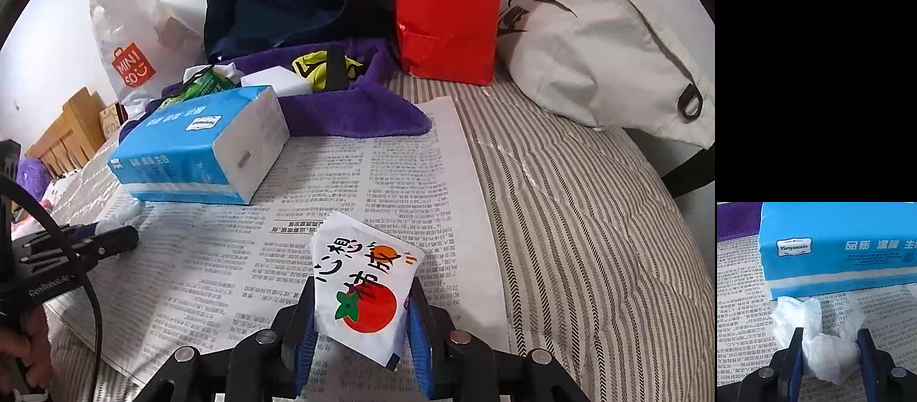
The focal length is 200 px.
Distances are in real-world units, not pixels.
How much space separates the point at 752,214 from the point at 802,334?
0.130 meters

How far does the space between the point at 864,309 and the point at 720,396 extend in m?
0.111

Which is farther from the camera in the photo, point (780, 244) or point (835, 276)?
point (835, 276)

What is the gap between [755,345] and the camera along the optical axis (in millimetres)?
126

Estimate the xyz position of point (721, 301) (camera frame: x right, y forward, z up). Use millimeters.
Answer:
(-75, 145, -1)

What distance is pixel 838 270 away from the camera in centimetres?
12.9

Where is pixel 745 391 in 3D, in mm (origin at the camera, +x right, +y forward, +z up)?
(-28, 70, -35)

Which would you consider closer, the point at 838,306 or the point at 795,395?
the point at 795,395

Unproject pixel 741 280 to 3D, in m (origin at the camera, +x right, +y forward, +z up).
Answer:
(-0.062, 0.158, 0.016)

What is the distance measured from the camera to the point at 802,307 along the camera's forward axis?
132mm

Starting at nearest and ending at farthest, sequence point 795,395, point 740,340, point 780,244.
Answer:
point 795,395 → point 780,244 → point 740,340

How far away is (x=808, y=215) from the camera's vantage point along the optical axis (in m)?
0.113

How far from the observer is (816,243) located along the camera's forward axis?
108 millimetres

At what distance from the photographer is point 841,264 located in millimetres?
125

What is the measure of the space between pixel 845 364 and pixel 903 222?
9.7 centimetres

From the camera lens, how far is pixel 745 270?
6.47 inches

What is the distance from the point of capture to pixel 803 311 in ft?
0.427

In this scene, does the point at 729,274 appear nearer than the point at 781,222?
No

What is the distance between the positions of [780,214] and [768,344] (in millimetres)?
83

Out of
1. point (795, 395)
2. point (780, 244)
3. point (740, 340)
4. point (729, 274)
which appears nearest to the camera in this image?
point (795, 395)

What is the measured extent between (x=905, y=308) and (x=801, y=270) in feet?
0.281

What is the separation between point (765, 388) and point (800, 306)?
6.7 centimetres

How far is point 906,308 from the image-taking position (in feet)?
0.484
